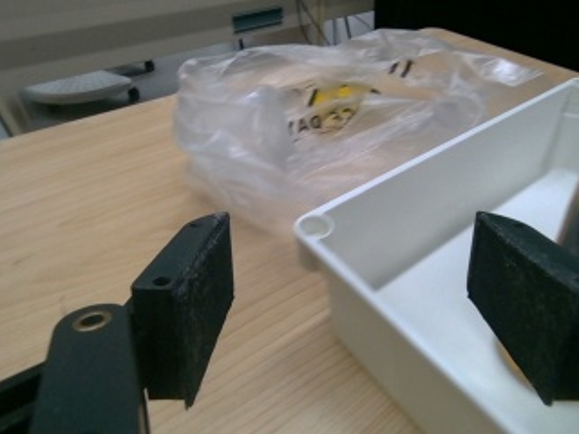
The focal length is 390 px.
- please estimate depth for the surface at (344,138)
Report lengths in cm. Answer in JSON.
- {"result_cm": 24.0}
- Depth of the surface at (480,378) minus depth of the surface at (107,375) in cm? Answer in JSON.
- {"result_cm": 15.4}
- How far is the surface at (136,46) from me, looking through this camera in cm? Answer in JSON.
- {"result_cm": 132.7}
- Does the surface at (447,255) or the surface at (453,415) sit farther from the camera? Answer in JSON.
- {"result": "surface at (447,255)"}
- How long would a straight line from the surface at (447,255) to the surface at (107,375) be in cm? Answer in JSON.
- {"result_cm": 26.2}
- Any idea how far the surface at (560,49) is from the surface at (136,46) in cm? Answer in JSON.
- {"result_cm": 136.3}
- Checking: how far is the surface at (453,415) from the surface at (480,378) in cm? Answer in JSON.
- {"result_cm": 7.1}
- What's the distance from my viewpoint to the surface at (560,49) in cm? Answer in JSON.
- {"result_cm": 117.8}
